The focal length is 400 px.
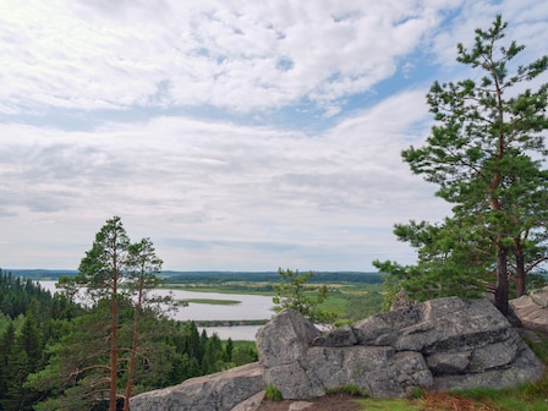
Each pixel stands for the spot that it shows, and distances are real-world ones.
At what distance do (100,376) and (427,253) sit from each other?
1890 cm

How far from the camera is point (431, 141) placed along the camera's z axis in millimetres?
15796

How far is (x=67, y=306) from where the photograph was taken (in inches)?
795

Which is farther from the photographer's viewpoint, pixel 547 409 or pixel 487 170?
pixel 487 170

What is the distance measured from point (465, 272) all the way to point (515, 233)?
2236 millimetres

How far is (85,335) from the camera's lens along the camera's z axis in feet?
66.7

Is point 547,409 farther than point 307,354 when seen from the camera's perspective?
No

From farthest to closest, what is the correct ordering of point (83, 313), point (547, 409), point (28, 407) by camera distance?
point (28, 407), point (83, 313), point (547, 409)

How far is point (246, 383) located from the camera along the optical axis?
556 inches

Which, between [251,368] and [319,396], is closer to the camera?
[319,396]

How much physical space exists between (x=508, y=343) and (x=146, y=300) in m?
16.7

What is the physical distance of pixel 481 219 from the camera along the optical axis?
15.0m

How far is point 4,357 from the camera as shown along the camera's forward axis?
40.2m

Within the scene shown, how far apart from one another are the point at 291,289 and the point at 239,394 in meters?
8.54

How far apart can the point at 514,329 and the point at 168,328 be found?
1622 cm

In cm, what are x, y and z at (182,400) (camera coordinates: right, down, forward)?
(-332, 714, 1439)

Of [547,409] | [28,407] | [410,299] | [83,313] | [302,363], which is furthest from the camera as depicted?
[28,407]

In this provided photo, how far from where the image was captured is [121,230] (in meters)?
20.3

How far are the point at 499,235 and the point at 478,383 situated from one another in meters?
5.57

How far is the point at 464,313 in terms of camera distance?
47.4 ft

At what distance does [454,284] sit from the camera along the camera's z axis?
14.9 meters

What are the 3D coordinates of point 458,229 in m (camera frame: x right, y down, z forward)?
(6.75, 0.89, 14.38)

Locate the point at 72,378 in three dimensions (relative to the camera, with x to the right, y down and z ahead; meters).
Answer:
(-11.40, 9.84, 22.52)
